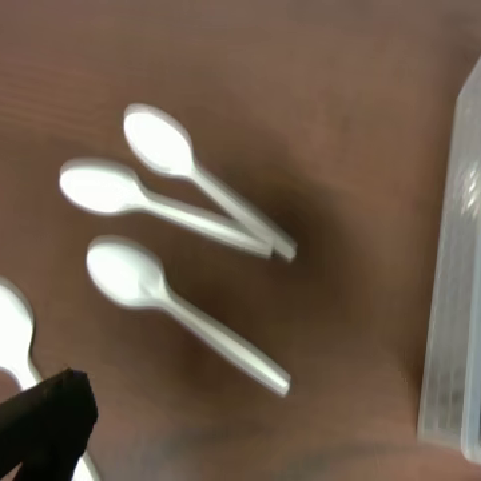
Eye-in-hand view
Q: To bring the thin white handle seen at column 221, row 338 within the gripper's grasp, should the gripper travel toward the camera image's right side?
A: No.
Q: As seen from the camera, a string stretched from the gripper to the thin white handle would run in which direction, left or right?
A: Left.
